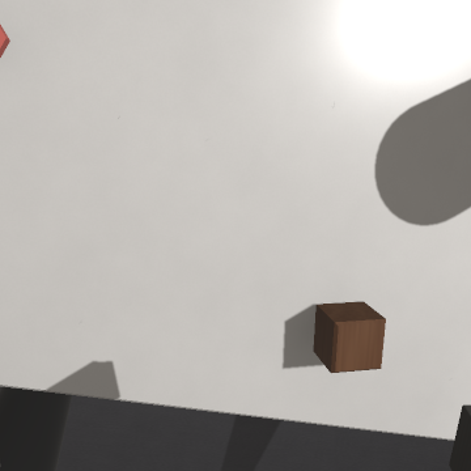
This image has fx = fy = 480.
Give the depth of the cube relative to the camera. (in millimetres) A rough figure will do.
Answer: Approximately 215mm.
How far should I advance the hand so its fingertips are level with point (157, 68) (millimetres)? A rough figure will do.
Answer: Approximately 124mm.
Suppose you drive the end effector forward by 61mm. Would you still come up short of point (315, 1)? Yes or no?
Answer: Yes.
Does the ray from the fingers go within 40mm of point (157, 68)? Yes or no?
Answer: No.
Point (315, 1): lateral and vertical shift needed to align the TCP (millimetres)? A rough figure will do.
Answer: Right by 39mm; up by 100mm.
